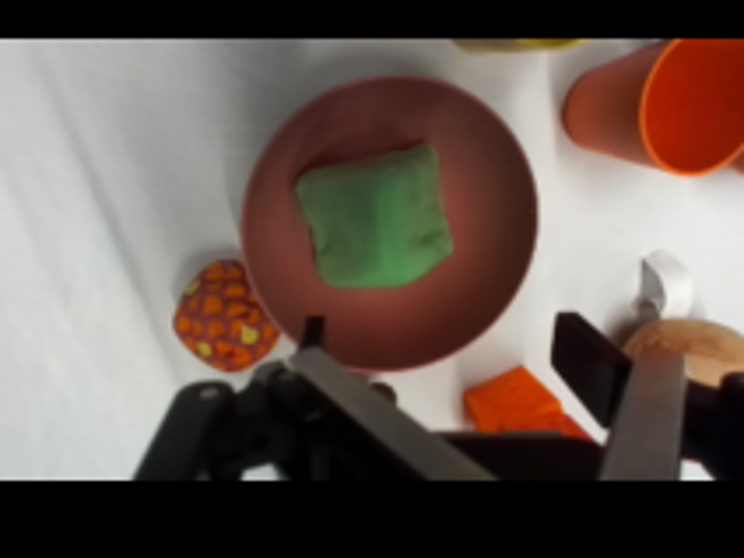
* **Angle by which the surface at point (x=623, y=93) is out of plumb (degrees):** 7
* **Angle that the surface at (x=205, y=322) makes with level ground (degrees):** 21
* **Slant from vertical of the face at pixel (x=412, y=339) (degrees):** 22
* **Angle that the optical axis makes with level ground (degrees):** 69
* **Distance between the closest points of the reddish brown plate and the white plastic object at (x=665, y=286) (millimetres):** 142
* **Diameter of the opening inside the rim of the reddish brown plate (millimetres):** 165
